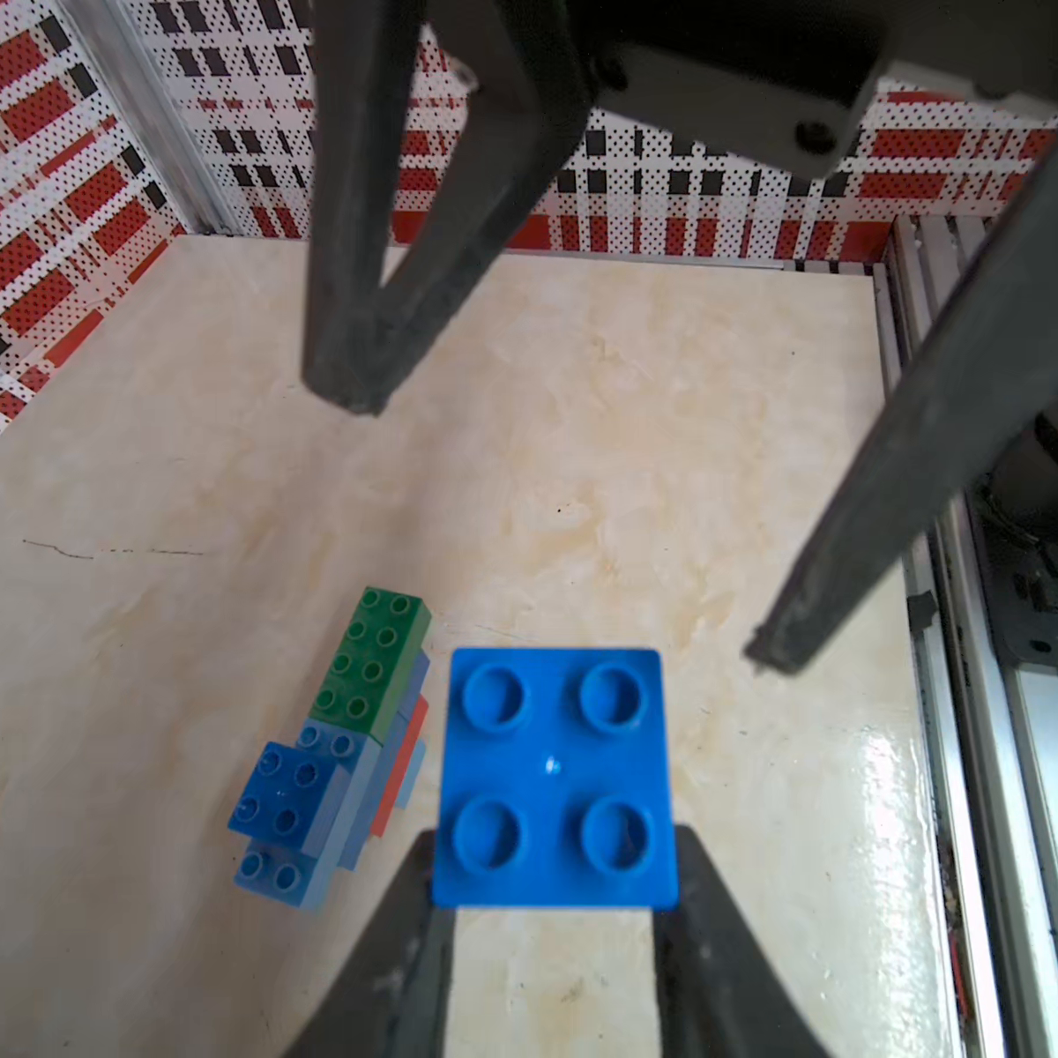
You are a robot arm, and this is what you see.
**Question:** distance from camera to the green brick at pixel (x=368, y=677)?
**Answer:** 27 cm, roughly.

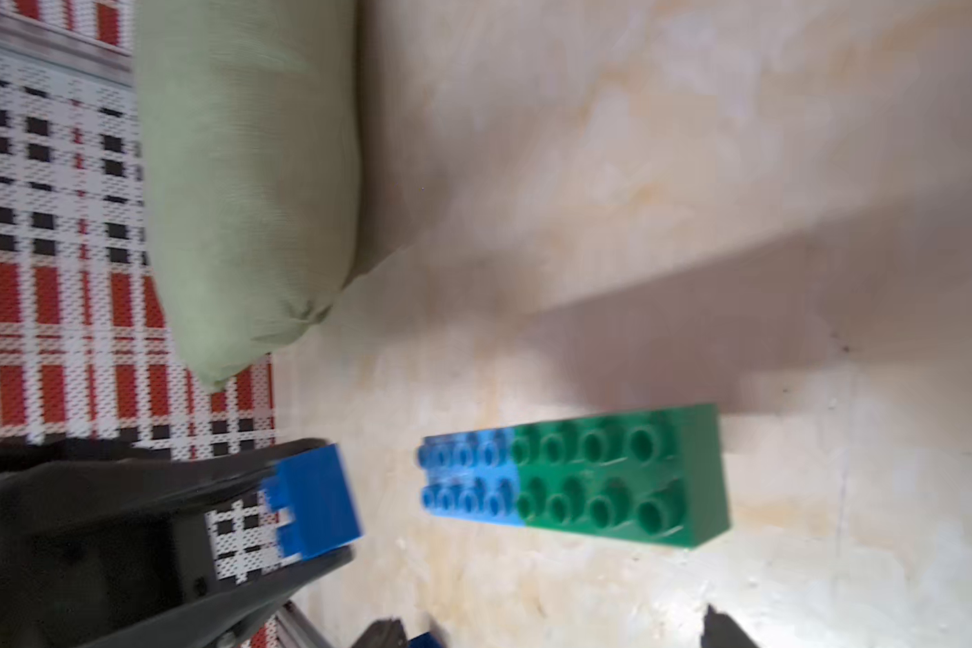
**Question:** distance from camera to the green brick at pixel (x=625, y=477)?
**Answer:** 12 cm, roughly.

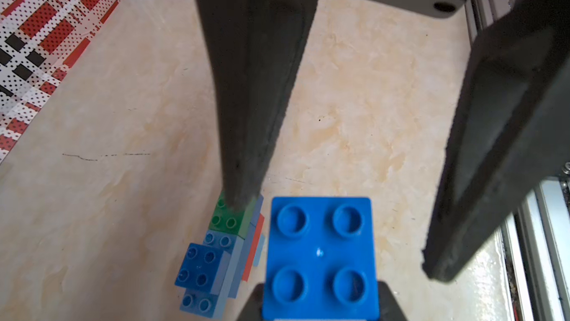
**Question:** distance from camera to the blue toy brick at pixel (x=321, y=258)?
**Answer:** 8 cm, roughly.

